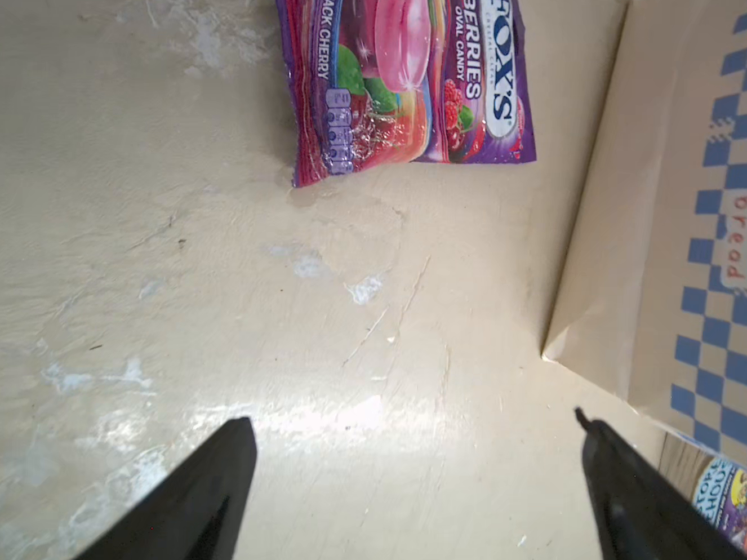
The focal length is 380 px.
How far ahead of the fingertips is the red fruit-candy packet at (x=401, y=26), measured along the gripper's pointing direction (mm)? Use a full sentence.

The along-axis distance from the fingertips to the red fruit-candy packet at (x=401, y=26) works out to 147 millimeters.

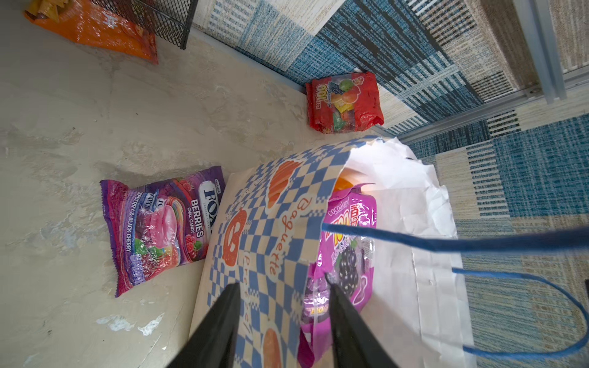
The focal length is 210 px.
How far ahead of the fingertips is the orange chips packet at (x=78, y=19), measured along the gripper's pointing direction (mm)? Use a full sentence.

The along-axis distance from the fingertips to the orange chips packet at (x=78, y=19) works out to 280 millimeters.

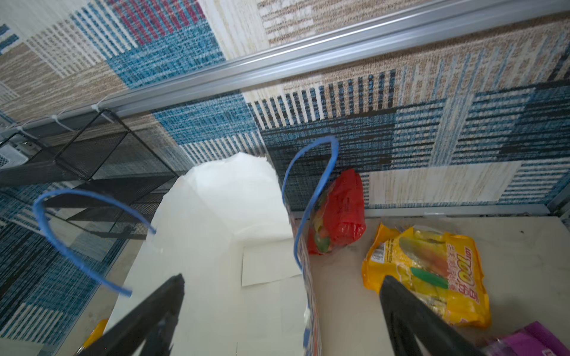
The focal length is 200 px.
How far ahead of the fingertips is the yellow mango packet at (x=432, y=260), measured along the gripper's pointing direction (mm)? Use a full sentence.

The along-axis distance from the fingertips to the yellow mango packet at (x=432, y=260) works out to 188 millimeters.

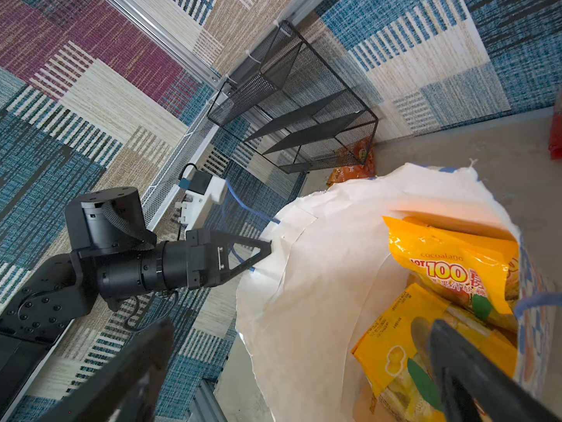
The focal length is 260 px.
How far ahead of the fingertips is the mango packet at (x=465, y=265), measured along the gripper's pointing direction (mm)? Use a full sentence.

The along-axis distance from the fingertips to the mango packet at (x=465, y=265) works out to 137 millimeters.

